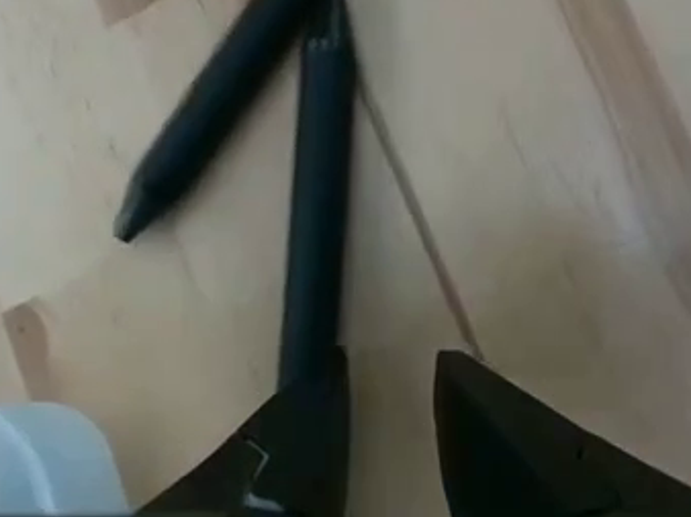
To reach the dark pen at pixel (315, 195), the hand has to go left.
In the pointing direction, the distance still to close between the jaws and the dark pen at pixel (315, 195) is 1.5 cm.
